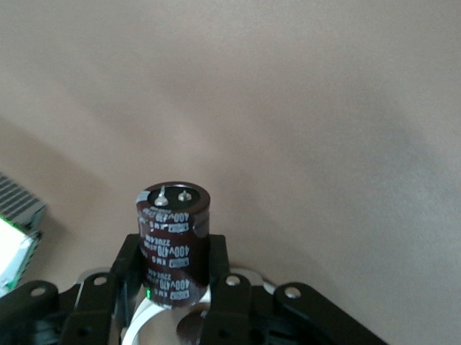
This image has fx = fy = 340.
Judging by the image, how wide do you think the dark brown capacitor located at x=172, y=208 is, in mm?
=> 28 mm
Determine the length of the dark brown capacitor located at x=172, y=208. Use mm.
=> 51 mm
